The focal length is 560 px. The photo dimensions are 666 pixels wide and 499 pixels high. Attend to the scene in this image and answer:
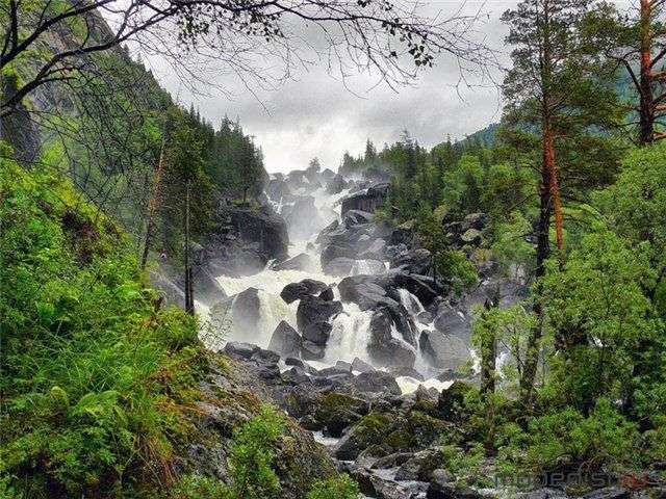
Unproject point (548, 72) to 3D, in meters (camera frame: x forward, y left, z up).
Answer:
(15.03, -5.81, 4.77)

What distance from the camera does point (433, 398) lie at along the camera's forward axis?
3114 cm

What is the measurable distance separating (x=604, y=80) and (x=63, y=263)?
14.5m

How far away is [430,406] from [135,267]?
20431mm

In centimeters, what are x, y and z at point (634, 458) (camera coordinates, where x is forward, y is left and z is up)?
(1232, -664, -462)

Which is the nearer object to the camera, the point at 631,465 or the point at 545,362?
the point at 631,465

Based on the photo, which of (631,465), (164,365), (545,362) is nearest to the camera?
(164,365)

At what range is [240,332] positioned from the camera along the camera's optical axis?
153 feet

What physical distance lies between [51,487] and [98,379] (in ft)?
2.54

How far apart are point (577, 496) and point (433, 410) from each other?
11.3m

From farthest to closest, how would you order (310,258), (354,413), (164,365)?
1. (310,258)
2. (354,413)
3. (164,365)

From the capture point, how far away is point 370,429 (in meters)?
21.5

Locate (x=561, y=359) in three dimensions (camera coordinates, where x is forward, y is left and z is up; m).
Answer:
(13.66, -5.58, -2.68)

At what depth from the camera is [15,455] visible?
9.77 ft

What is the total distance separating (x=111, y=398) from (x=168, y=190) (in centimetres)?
2399

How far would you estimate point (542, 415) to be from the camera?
14.3m

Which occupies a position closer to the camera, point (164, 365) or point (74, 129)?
point (74, 129)

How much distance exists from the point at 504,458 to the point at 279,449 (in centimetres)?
1100

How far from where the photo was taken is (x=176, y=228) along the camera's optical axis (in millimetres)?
34906

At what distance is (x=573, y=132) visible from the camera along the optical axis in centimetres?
1656

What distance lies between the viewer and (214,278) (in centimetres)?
5981

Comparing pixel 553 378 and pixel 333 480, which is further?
pixel 553 378

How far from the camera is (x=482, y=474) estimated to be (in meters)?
14.1
